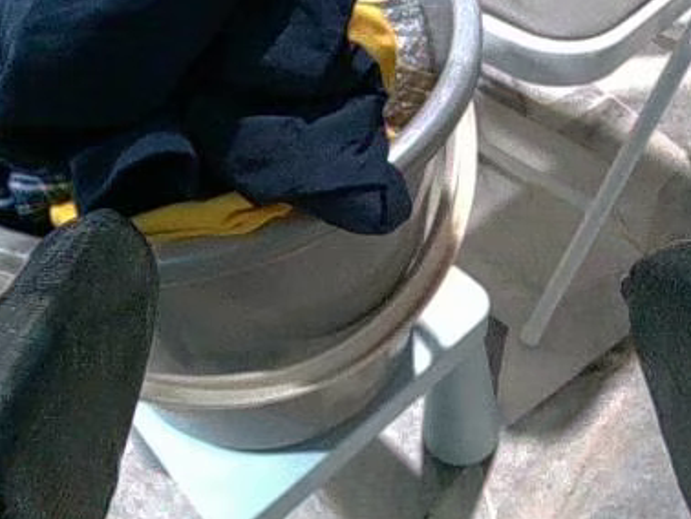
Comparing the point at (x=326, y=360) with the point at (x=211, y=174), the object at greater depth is the point at (x=326, y=360).
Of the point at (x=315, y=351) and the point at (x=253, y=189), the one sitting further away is the point at (x=315, y=351).
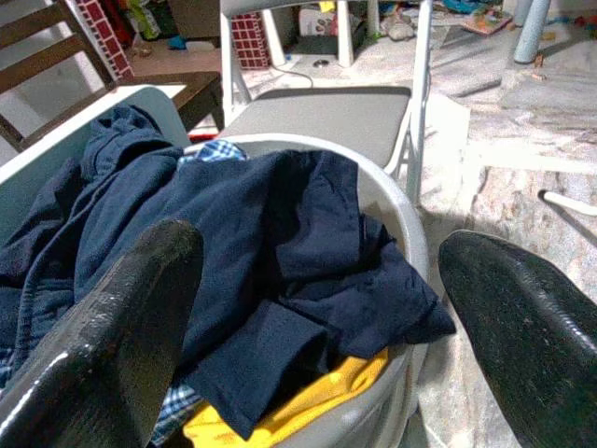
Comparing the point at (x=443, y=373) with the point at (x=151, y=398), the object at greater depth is the point at (x=443, y=373).
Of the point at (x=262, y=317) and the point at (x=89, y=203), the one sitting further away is the point at (x=89, y=203).
